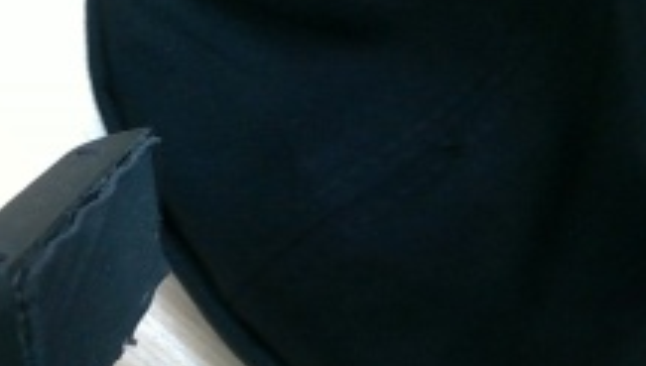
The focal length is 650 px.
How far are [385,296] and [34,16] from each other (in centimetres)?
12.7

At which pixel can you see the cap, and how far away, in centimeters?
[436, 46], 11.6 centimeters

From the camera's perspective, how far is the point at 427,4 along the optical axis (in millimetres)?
114

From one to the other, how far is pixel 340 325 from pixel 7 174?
3.84 inches

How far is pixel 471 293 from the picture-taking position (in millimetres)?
121

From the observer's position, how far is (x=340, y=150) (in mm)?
130

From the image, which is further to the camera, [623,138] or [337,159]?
[337,159]

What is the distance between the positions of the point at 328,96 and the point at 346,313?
0.146ft

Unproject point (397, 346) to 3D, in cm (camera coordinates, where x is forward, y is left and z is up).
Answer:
(13.1, -1.5, -3.2)

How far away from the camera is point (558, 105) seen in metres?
0.107

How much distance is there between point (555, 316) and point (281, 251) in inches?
2.22

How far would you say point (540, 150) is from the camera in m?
0.110

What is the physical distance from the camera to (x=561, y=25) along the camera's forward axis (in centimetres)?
10.2

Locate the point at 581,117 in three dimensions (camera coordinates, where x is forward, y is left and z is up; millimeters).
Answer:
(104, -43, 11)

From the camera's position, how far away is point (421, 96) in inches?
4.74

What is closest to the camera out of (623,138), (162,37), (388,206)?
(623,138)

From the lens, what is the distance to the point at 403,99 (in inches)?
4.82

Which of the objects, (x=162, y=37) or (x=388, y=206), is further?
(x=162, y=37)
